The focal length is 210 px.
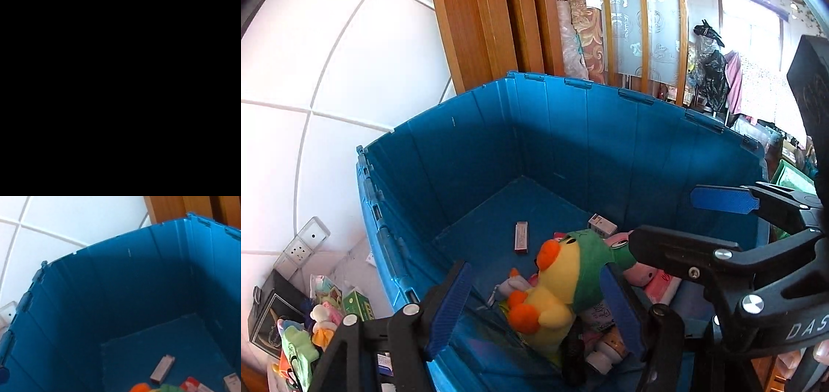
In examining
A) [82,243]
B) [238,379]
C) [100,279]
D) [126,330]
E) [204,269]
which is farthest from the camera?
[82,243]

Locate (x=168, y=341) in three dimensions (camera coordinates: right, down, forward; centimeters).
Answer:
(13.3, 12.7, 55.3)

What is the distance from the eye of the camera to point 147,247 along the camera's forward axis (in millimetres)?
527

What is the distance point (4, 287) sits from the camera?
727mm

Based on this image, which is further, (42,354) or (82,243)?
(82,243)

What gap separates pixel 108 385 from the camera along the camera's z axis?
485 millimetres

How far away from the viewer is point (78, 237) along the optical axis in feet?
2.41

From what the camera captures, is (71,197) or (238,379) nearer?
(238,379)

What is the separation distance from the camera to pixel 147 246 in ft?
1.73

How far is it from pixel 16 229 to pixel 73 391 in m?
0.60

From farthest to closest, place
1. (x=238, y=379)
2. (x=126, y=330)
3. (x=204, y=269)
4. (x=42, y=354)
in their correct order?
(x=126, y=330)
(x=204, y=269)
(x=238, y=379)
(x=42, y=354)

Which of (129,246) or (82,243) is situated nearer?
(129,246)

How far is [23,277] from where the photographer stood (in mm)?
736

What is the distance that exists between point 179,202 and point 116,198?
21.8 centimetres

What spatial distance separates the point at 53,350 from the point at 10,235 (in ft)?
1.75

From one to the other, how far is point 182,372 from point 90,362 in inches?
8.71

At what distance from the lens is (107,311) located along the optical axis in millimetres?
587

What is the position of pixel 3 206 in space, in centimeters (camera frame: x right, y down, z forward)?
(-40.3, -33.2, 61.1)

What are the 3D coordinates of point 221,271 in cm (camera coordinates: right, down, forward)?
(20.3, -5.4, 39.1)

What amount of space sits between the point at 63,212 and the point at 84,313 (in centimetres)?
37.4

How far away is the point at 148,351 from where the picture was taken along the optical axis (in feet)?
1.78

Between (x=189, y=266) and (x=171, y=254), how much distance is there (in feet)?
0.20

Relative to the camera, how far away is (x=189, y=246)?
1.709 feet
